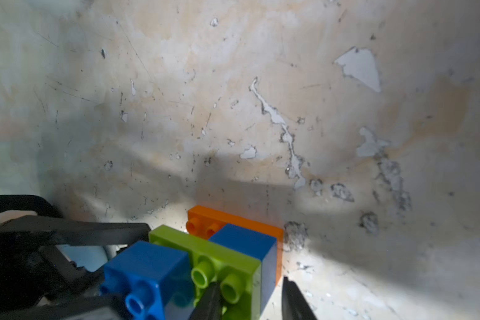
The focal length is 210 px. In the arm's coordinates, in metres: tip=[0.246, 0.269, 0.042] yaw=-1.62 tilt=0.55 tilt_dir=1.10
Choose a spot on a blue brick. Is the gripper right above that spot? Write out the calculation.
Blue brick: pixel (147, 274)
Where the gripper would land: (246, 293)
Error right in the picture: about -0.034 m
Error up in the picture: about 0.013 m
Picture right, in the arm's axes = (cos(yaw), sin(yaw)) = (cos(-1.62), sin(-1.62)) = (-0.049, -0.999)
Picture up, in the arm's axes = (-sin(yaw), cos(yaw)) = (0.999, -0.049)
Move = error right * picture right + error up * picture up = -0.034 * (-0.049, -0.999) + 0.013 * (0.999, -0.049) = (0.015, 0.033) m
Target = tip + move = (0.246, 0.269) + (0.015, 0.033) = (0.261, 0.302) m
Distance to move = sqrt(0.015^2 + 0.033^2) = 0.036 m
Lined up (within 0.02 m)? 0.036 >= 0.02, so no
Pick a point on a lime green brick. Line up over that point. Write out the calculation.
Lime green brick: pixel (217, 263)
Where the gripper would land: (246, 293)
Error right in the picture: about -0.012 m
Error up in the picture: about 0.013 m
Picture right, in the arm's axes = (cos(yaw), sin(yaw)) = (cos(-1.62), sin(-1.62)) = (-0.049, -0.999)
Picture up, in the arm's axes = (-sin(yaw), cos(yaw)) = (0.999, -0.049)
Move = error right * picture right + error up * picture up = -0.012 * (-0.049, -0.999) + 0.013 * (0.999, -0.049) = (0.014, 0.011) m
Target = tip + move = (0.246, 0.269) + (0.014, 0.011) = (0.260, 0.280) m
Distance to move = sqrt(0.014^2 + 0.011^2) = 0.018 m
Lined up already (within 0.02 m)? 0.018 < 0.02, so yes
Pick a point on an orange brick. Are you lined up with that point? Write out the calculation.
Orange brick: pixel (207, 221)
Where the gripper would land: (246, 293)
Error right in the picture: about -0.040 m
Error up in the picture: about 0.015 m
Picture right, in the arm's axes = (cos(yaw), sin(yaw)) = (cos(-1.62), sin(-1.62)) = (-0.049, -0.999)
Picture up, in the arm's axes = (-sin(yaw), cos(yaw)) = (0.999, -0.049)
Move = error right * picture right + error up * picture up = -0.040 * (-0.049, -0.999) + 0.015 * (0.999, -0.049) = (0.017, 0.039) m
Target = tip + move = (0.246, 0.269) + (0.017, 0.039) = (0.263, 0.308) m
Distance to move = sqrt(0.017^2 + 0.039^2) = 0.043 m
Lined up (within 0.02 m)? 0.043 >= 0.02, so no
